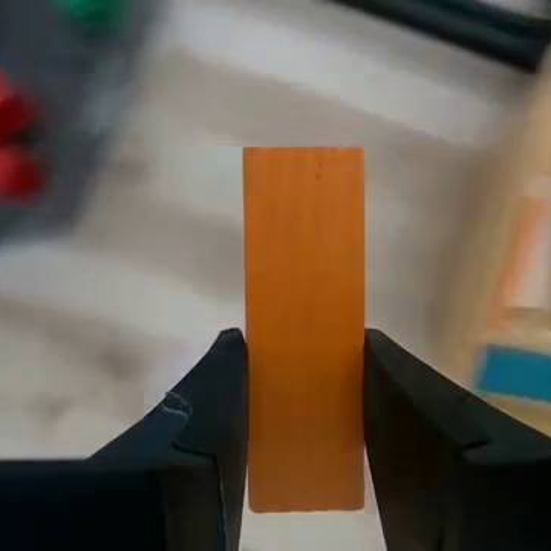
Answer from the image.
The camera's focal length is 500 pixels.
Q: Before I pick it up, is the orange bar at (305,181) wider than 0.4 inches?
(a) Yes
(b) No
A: (a) Yes
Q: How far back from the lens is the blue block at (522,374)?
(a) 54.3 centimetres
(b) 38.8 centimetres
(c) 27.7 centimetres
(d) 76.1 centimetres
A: (c) 27.7 centimetres
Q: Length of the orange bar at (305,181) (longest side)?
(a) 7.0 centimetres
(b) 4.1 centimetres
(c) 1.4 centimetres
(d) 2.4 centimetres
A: (a) 7.0 centimetres
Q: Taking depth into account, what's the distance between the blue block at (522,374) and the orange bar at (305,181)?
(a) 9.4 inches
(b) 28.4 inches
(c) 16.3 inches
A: (a) 9.4 inches
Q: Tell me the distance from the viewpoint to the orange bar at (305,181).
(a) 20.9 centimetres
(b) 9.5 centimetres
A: (b) 9.5 centimetres
